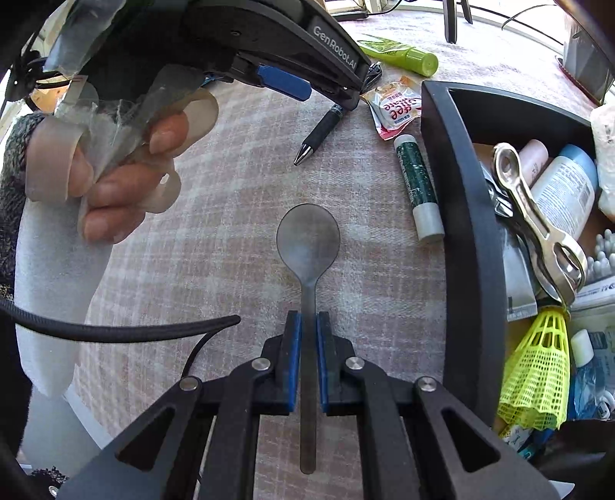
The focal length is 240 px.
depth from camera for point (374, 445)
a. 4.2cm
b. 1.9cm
a
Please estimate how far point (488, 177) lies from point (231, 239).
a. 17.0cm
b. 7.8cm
a
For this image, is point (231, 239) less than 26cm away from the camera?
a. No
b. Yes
b
